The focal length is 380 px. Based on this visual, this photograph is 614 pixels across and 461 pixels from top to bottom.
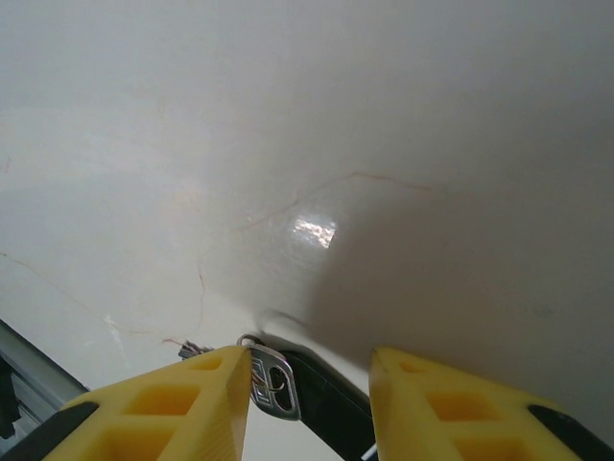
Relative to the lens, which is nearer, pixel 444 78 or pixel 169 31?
pixel 444 78

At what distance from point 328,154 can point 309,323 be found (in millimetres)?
46

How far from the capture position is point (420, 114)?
72 mm

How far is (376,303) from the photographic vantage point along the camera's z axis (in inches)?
3.50

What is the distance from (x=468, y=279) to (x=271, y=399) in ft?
0.234

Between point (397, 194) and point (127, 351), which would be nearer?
point (397, 194)

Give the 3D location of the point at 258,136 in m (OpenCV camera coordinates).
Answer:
(-0.011, -0.023, 0.092)

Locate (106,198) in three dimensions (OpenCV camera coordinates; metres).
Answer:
(-0.071, -0.011, 0.134)

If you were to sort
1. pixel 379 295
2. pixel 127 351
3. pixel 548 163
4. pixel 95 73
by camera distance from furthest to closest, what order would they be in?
pixel 127 351 → pixel 95 73 → pixel 379 295 → pixel 548 163

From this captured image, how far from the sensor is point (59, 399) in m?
0.215

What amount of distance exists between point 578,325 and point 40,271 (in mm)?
210

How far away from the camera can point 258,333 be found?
0.371 ft

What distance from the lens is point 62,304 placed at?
17.9cm

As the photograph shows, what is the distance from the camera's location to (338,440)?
0.107 meters

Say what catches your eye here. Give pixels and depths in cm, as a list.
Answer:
- keys [273,381]: 11.2 cm

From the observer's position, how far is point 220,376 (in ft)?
0.244

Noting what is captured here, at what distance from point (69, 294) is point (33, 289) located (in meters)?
0.038

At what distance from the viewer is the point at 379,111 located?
76 millimetres
